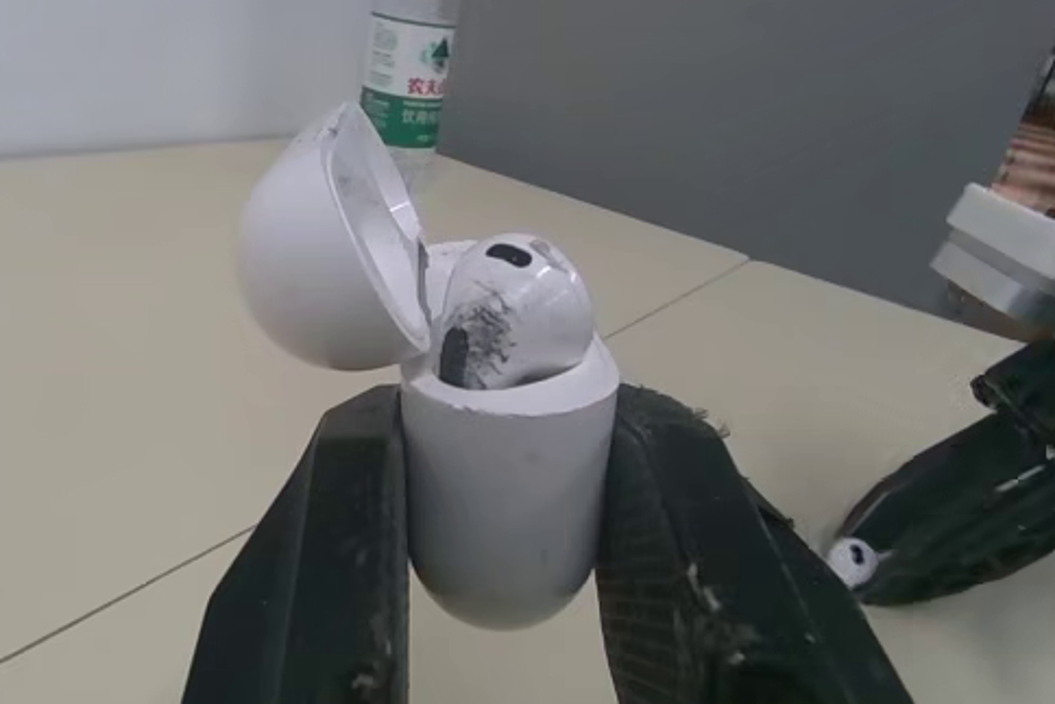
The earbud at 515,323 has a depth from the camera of 0.075m.
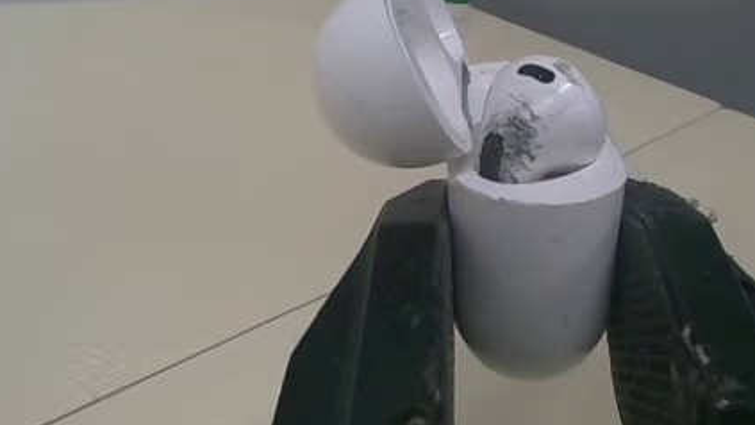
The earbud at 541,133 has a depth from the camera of 0.076m.
